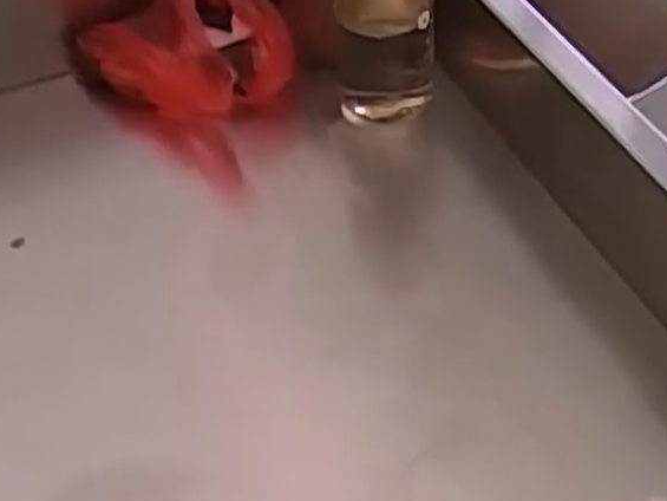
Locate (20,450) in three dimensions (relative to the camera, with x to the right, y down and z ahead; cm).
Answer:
(-19.0, 12.4, 59.2)

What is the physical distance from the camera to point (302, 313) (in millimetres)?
702

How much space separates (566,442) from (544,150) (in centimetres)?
24.9

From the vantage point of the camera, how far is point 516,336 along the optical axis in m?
0.64

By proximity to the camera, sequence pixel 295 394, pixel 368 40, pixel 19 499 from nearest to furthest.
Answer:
pixel 19 499
pixel 295 394
pixel 368 40

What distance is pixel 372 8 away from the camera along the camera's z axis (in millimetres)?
752

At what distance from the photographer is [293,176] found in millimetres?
804

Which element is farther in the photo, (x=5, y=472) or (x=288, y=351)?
(x=288, y=351)

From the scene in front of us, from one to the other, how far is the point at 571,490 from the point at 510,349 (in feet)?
0.41

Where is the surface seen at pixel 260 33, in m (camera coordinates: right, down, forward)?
(-0.057, -0.174, 0.763)

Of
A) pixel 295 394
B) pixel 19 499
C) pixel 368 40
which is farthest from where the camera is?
pixel 368 40

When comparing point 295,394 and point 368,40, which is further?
point 368,40

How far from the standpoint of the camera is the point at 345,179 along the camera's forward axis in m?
0.79

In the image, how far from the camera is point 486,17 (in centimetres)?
74.7

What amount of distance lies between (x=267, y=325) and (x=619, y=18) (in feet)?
2.94

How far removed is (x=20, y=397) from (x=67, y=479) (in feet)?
0.25

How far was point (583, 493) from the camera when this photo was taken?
0.53m

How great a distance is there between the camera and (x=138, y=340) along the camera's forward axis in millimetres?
667

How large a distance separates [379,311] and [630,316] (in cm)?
18.6

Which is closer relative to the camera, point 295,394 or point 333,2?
point 295,394

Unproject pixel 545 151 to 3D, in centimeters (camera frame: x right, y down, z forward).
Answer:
(16.5, -7.7, 70.8)

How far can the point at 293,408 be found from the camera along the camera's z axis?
61.5 cm

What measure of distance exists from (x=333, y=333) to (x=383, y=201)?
0.15 m
